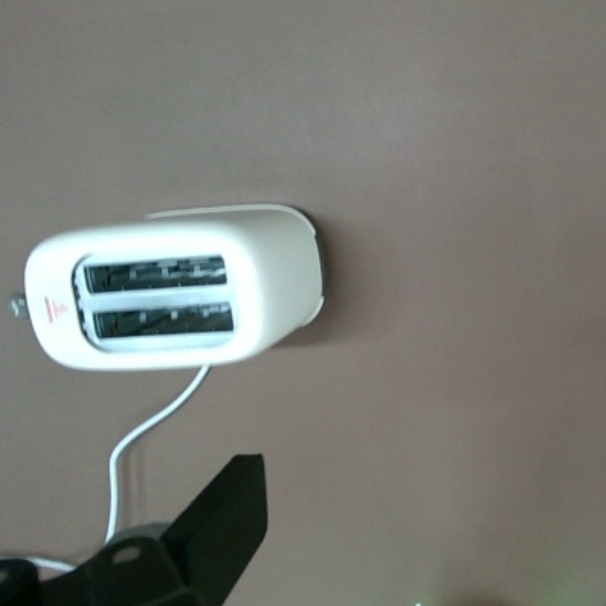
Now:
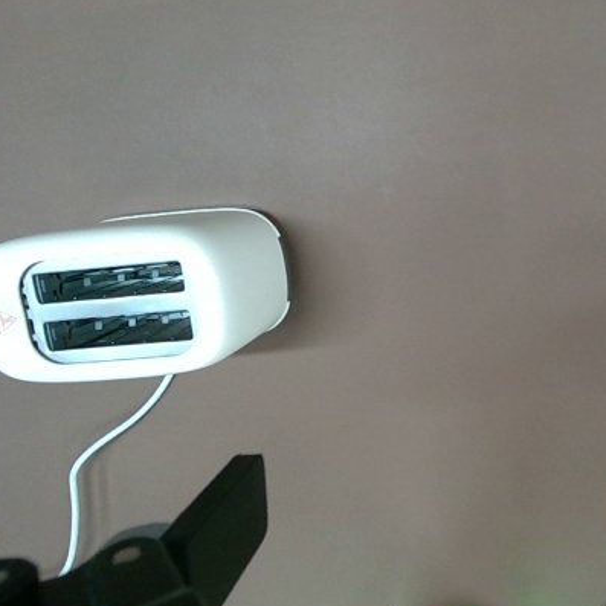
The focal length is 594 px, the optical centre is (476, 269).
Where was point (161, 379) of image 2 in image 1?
[198, 369]
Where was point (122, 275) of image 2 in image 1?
[166, 269]
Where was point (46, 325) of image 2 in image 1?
[95, 315]
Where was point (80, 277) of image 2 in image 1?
[126, 269]
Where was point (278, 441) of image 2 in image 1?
[308, 435]
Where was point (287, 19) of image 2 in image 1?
[327, 23]
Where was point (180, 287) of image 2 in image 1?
[222, 281]
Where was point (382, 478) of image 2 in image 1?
[408, 473]
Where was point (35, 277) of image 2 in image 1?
[86, 268]
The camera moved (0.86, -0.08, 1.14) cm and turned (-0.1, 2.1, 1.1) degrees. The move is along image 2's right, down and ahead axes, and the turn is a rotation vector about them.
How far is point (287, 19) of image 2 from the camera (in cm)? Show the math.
Match in image 1: (327, 23)
Lens distortion: small
Without the rotation = (327, 23) rotated by (0.1, -2.1, -1.1) degrees = (299, 22)
Disparity in x = 299 - 287 = 12 px
Pixels from centre = 299 - 476 = -177 px
Depth = (focal length * move right - pixels from centre * move ahead) / disparity = (594 * 0.86 - (-177) * 1.14) / 12 = (510.84 - (-201.78)) / 12 = 712.62 / 12 = 59.4 cm
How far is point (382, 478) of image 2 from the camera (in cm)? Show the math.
Match in image 1: (408, 473)
Lens distortion: small
Without the rotation = (408, 473) rotated by (0.1, -2.1, -1.1) degrees = (390, 474)
Disparity in x = 390 - 382 = 8 px, too small to triangulate
Estimated depth: about 67.7 cm
